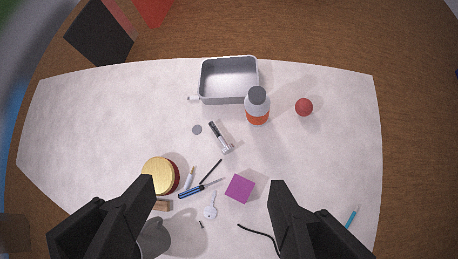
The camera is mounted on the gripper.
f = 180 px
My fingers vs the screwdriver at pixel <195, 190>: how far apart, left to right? 2.2 inches left.
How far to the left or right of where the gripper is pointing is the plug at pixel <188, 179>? 2.8 inches left.
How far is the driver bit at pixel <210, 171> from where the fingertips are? 10.4 inches.
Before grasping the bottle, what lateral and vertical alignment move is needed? 2.4 inches right and 0.8 inches up.
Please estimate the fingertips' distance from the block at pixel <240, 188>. 9.0 inches.
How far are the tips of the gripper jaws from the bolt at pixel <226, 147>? 9.6 inches.
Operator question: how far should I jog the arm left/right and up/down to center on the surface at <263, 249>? 3.2 inches right and 9.8 inches down.
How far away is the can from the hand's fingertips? 10.8 inches.
